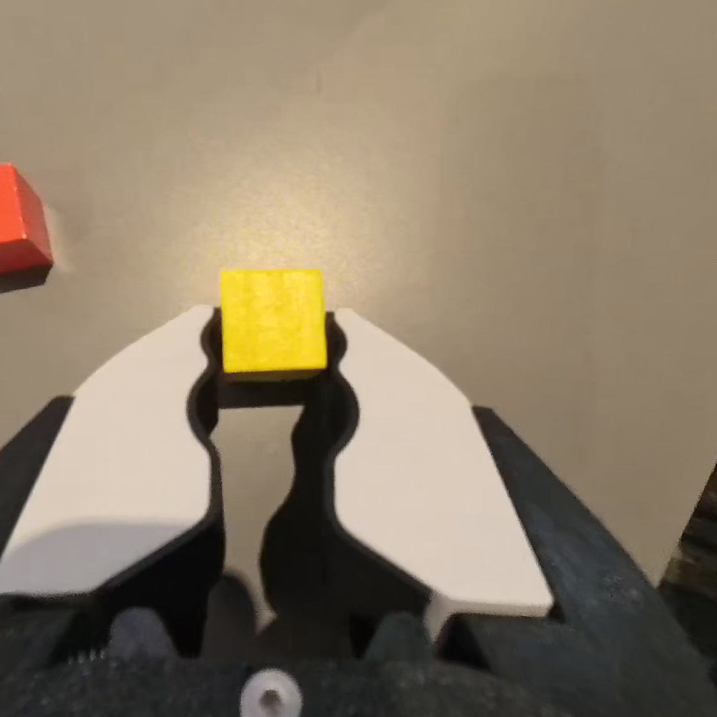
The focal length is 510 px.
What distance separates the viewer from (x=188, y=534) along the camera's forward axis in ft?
0.22

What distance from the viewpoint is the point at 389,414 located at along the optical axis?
9.3 centimetres

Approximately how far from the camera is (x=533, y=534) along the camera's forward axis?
0.08 meters

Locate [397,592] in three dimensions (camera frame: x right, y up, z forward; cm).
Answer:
(0.4, -3.0, 6.9)

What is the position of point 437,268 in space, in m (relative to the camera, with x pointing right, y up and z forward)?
(0.021, 0.027, 0.161)

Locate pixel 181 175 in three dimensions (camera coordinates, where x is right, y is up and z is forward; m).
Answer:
(-0.054, 0.055, 0.145)

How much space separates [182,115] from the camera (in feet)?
0.48

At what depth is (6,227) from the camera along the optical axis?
11.2cm

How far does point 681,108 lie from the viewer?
0.19 metres

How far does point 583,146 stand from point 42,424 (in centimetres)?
17.9

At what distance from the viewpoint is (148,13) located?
0.15m

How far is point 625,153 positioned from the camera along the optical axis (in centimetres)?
18.4

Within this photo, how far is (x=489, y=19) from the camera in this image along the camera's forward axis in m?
0.18
